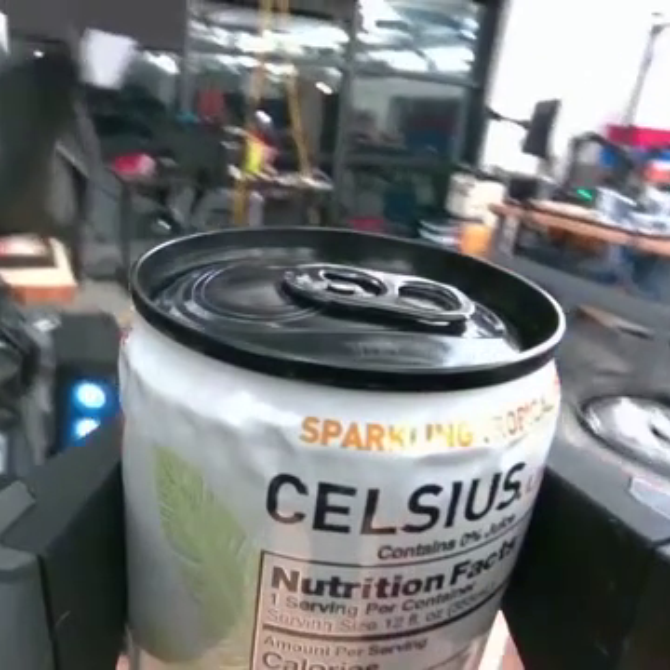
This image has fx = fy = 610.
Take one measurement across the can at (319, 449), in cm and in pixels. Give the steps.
True size ≈ 5.0 cm
Endpoints: (125, 449), (548, 449)
Apparent size = 548 − 125 = 423 px
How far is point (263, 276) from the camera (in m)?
0.081
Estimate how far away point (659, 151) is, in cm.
324.5
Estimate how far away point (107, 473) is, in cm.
7.9
